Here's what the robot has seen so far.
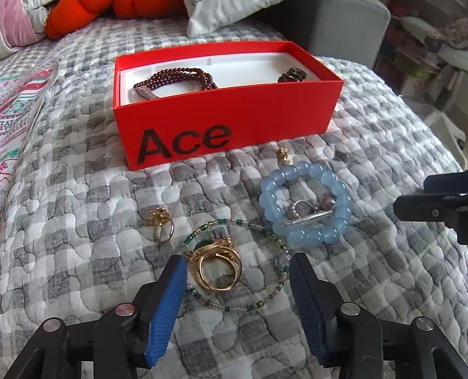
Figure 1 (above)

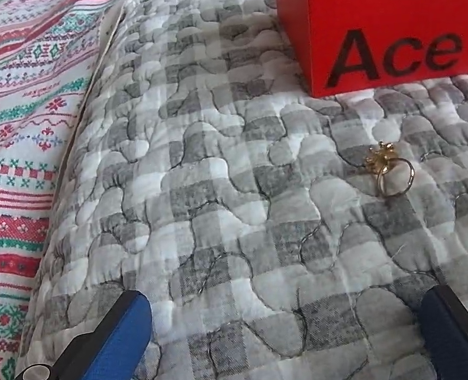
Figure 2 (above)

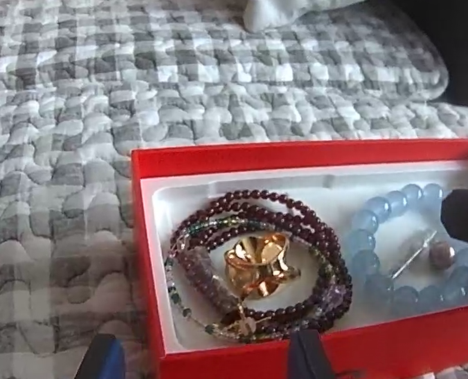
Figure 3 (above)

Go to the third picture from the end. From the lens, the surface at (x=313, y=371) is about 10.4 centimetres away.
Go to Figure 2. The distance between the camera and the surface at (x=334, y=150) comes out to 15.8 centimetres.
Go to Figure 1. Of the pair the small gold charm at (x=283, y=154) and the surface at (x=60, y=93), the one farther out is the surface at (x=60, y=93).
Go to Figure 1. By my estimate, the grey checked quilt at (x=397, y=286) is 13.6 centimetres from the camera.
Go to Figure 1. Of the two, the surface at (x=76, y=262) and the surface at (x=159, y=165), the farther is the surface at (x=159, y=165).
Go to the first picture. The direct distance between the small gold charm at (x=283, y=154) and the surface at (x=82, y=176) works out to 16.3 centimetres.
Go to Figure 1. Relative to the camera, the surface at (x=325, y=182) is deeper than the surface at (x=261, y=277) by 5.1 centimetres.
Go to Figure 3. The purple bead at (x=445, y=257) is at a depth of 20.1 centimetres.
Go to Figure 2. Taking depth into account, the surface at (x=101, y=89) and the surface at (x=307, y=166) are 15.4 centimetres apart.
